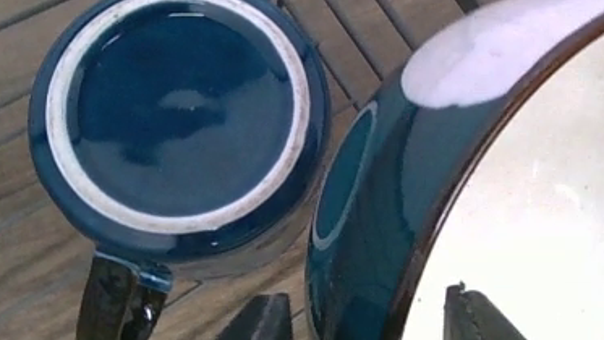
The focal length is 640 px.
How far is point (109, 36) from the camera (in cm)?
17.6
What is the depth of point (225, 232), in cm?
16.5
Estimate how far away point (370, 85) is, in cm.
30.0
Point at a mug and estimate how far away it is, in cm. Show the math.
Position in the image: (180, 110)
Edge pixels: (51, 196), (327, 131)
Size in the image = √((327 - 51)² + (196 - 131)²) = 284 px
Actual size ≈ 7.4 cm
Distance from the camera = focal length · actual size / size in the image = 640 · 7.4 / 284 = 16.7 cm
